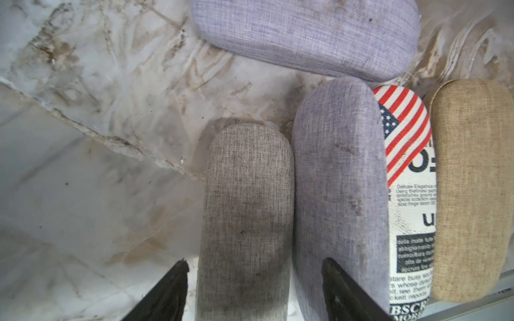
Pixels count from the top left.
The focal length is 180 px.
Tool tip up/down in camera frame to the grey case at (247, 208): up
end effector approach offset of the grey case (centimetres): 2.2
TCP lateral offset to the grey case (centimetres; positive means right): -0.4
